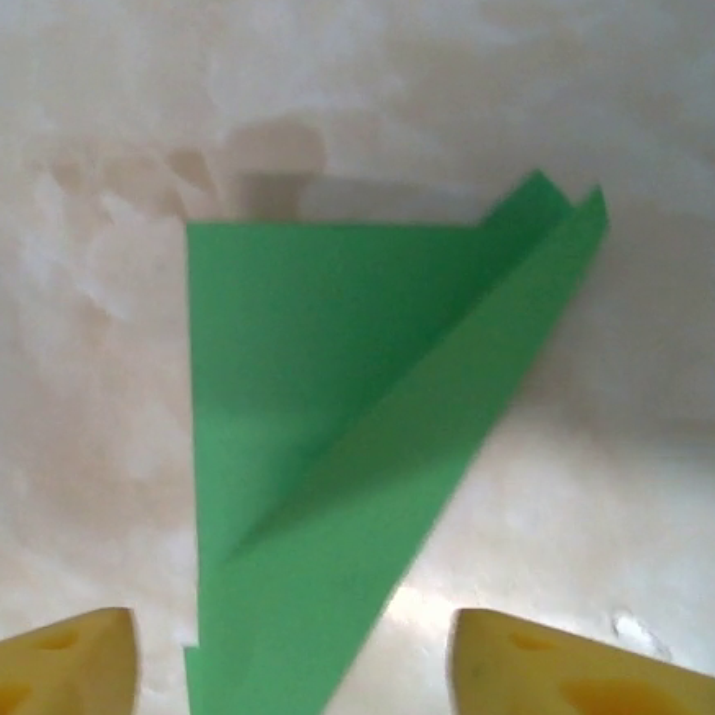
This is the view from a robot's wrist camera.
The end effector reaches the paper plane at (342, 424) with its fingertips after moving 10 millimeters right, 9 millimeters up and 49 millimeters forward.
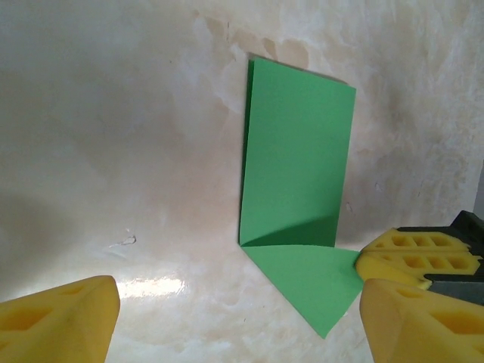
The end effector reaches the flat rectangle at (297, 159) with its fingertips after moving 36 millimeters right, 4 millimeters up and 106 millimeters forward.
